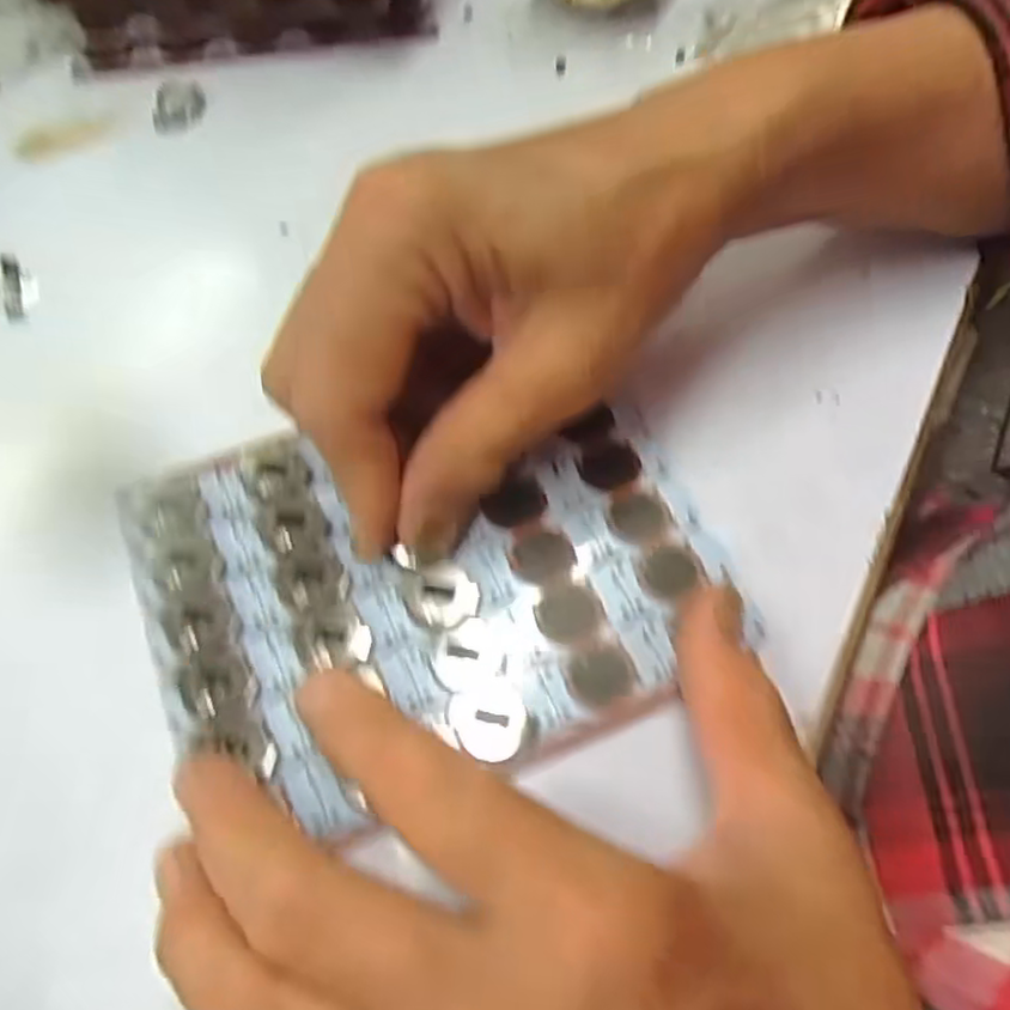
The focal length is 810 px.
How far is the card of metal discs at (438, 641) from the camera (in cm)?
22.1
